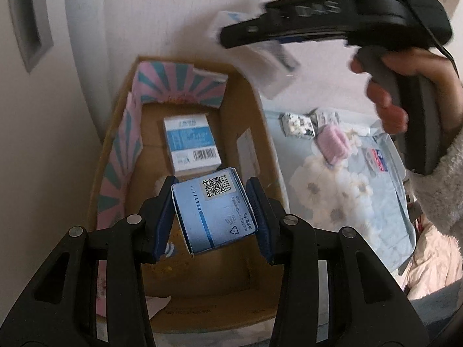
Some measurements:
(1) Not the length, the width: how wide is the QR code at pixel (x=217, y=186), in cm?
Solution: 1.0 cm
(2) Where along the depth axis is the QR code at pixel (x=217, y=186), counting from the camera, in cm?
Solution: 10.1 cm
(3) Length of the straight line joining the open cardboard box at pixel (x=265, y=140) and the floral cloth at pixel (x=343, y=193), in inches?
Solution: 9.5 in
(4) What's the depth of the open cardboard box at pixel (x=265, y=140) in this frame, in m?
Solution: 0.227 m
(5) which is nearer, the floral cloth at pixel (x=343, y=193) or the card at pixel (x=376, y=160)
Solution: the floral cloth
